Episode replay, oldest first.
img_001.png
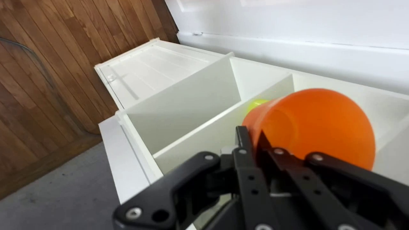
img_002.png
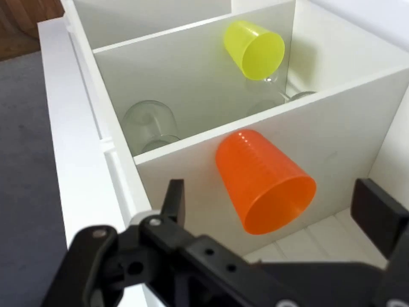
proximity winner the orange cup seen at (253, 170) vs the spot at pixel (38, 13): orange cup seen at (253, 170)
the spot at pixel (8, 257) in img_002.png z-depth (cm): 219.6
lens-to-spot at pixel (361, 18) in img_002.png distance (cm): 62.6
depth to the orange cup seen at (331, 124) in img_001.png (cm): 18.3
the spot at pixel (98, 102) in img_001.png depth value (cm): 142.9
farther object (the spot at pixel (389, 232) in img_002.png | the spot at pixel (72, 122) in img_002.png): spot at pixel (72, 122) in img_002.png
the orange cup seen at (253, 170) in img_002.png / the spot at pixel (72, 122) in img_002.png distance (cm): 71.8
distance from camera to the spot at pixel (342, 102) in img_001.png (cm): 16.9
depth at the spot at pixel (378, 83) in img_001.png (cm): 55.0
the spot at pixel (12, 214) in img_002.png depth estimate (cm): 197.6
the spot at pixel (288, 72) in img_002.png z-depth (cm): 63.3
